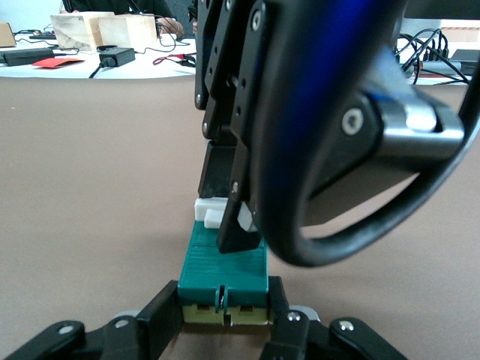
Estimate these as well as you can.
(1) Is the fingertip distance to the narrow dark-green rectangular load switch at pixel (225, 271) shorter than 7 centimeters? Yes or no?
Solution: Yes.
